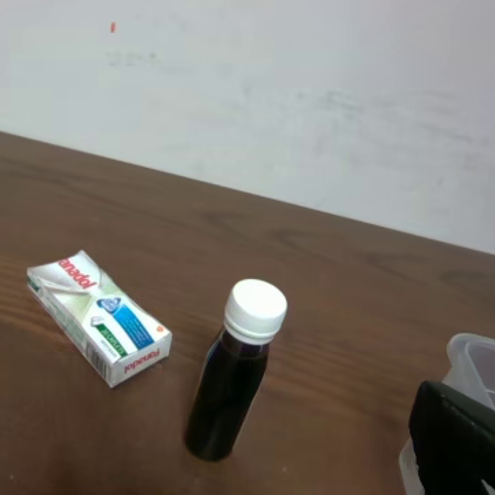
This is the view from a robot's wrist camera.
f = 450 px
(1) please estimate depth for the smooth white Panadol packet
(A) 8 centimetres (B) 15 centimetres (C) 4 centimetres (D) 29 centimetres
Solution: (D)
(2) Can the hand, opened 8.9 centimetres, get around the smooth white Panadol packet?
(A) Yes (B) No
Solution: (A)
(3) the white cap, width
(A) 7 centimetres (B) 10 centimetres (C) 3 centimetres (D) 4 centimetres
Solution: (C)
